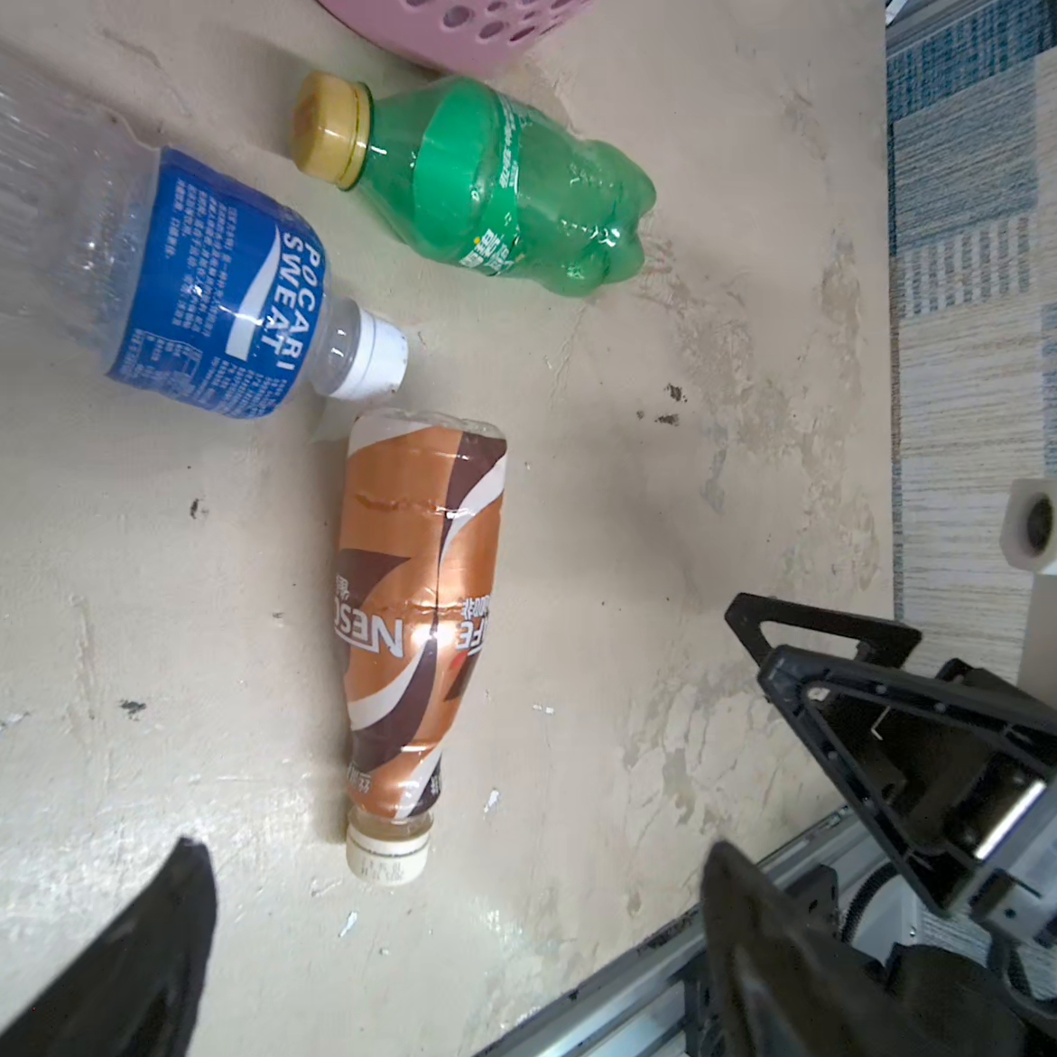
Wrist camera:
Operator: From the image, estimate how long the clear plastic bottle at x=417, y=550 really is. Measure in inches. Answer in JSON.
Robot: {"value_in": 6.3}
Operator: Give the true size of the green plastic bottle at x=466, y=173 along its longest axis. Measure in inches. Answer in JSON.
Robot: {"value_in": 6.1}
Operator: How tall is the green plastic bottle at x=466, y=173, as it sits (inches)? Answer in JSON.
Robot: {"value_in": 2.4}
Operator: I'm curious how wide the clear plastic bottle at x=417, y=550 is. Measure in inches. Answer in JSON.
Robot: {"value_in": 1.9}
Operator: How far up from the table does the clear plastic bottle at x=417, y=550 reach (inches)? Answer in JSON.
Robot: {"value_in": 2.5}
